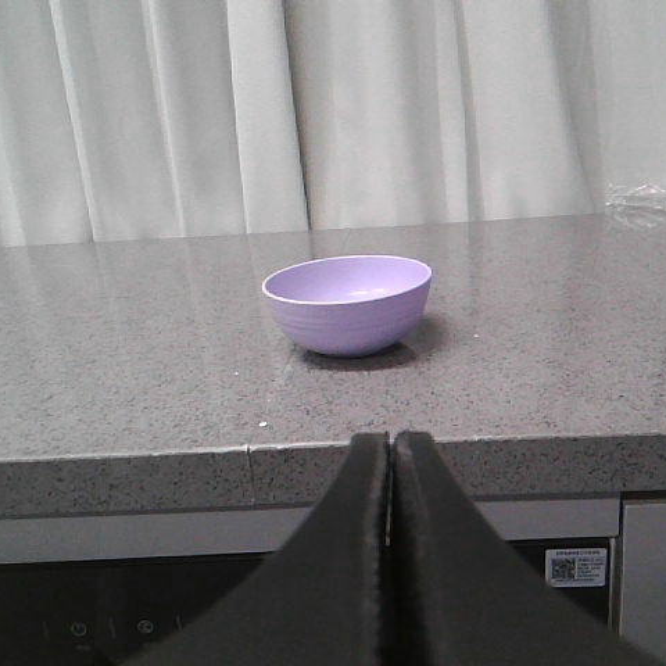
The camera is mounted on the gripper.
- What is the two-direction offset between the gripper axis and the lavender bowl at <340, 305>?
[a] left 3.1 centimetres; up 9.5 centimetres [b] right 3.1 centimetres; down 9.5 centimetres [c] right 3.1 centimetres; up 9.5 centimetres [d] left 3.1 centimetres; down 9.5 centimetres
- d
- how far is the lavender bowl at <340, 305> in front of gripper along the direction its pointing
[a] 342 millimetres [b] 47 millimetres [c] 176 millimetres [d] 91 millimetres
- a
